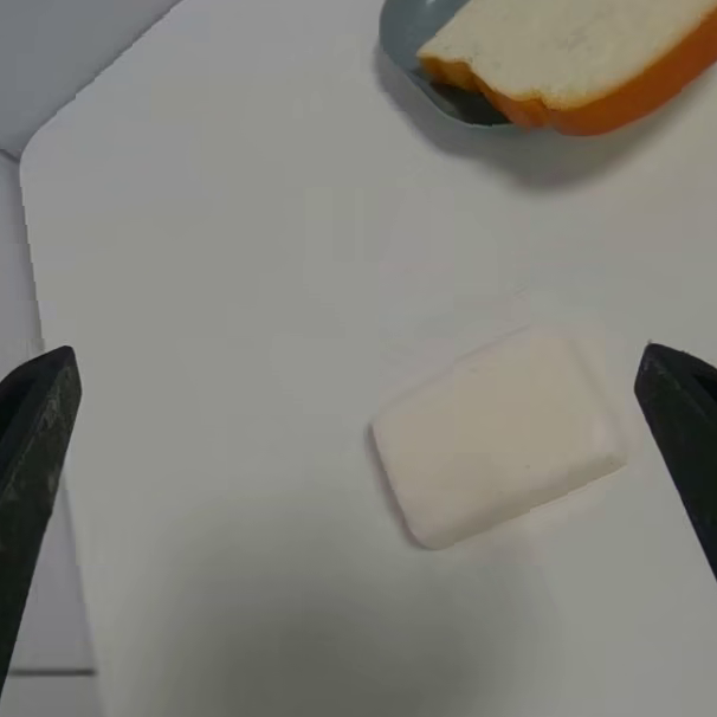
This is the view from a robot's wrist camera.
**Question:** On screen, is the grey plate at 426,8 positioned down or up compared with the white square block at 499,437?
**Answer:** up

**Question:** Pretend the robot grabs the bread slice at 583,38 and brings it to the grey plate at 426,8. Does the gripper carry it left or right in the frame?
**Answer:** left

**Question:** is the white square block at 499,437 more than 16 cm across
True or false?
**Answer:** false

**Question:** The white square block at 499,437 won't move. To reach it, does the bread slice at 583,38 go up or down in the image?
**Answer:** down

